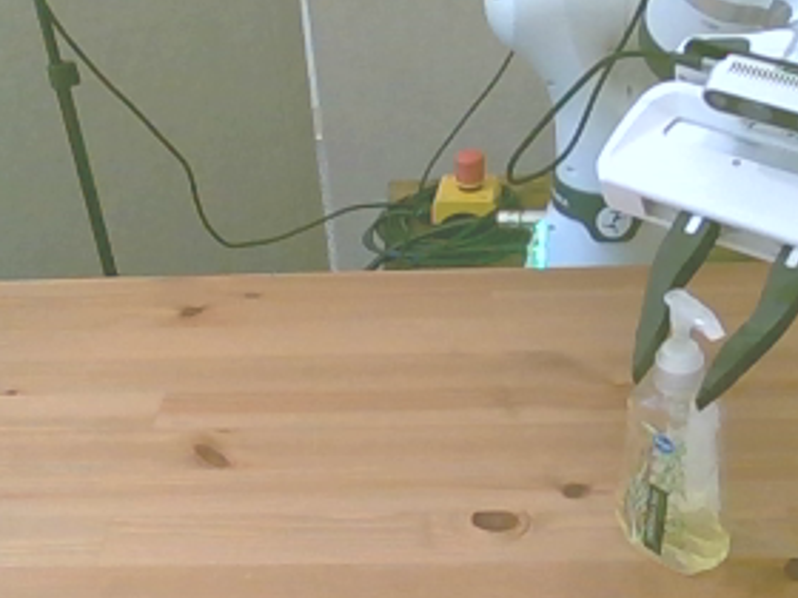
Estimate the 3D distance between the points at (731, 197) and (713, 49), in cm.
9.4
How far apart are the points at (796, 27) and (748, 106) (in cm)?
5.1
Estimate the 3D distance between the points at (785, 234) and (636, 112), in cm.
11.9
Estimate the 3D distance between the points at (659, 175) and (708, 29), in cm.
11.6
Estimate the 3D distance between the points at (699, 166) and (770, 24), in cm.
10.8
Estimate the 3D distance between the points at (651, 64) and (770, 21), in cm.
10.7
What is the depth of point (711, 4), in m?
0.664
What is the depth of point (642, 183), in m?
0.638
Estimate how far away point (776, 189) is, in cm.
60.9
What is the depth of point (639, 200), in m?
0.648
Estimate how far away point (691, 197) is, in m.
0.624
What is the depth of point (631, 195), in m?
0.648
